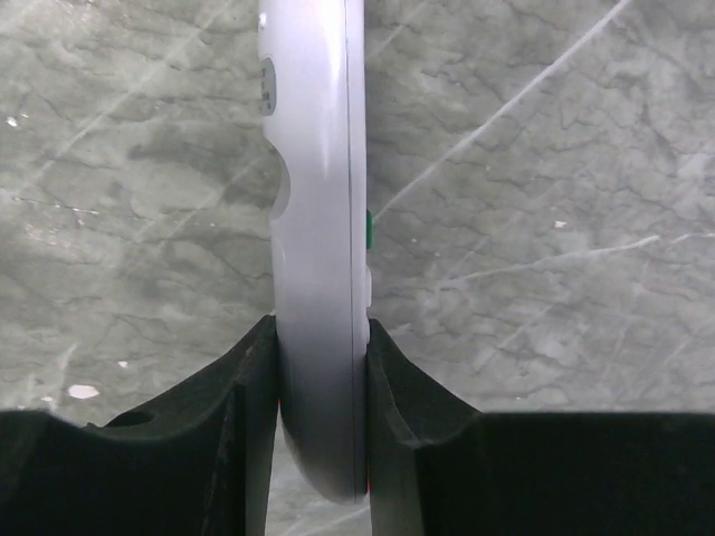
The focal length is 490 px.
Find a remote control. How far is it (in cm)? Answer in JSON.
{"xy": [313, 211], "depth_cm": 10.3}
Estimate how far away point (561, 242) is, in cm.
17.8
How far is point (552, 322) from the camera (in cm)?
18.9
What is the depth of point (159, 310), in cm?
15.0
